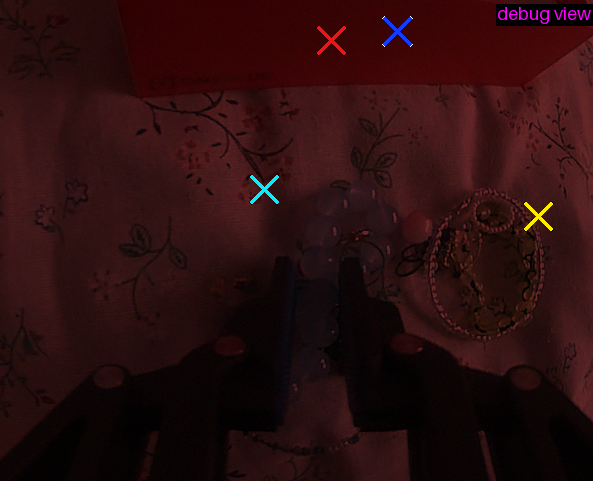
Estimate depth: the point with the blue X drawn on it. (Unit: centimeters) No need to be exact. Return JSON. {"estimate_cm": 10}
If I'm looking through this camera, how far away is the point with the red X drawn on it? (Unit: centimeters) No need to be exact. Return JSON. {"estimate_cm": 11}
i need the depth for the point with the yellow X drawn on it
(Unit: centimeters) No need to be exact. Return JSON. {"estimate_cm": 16}
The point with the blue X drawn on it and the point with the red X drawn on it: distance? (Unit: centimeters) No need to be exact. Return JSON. {"estimate_cm": 2}
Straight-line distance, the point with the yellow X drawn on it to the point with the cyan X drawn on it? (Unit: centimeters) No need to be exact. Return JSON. {"estimate_cm": 13}
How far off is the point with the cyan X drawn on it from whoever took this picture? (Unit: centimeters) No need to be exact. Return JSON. {"estimate_cm": 13}
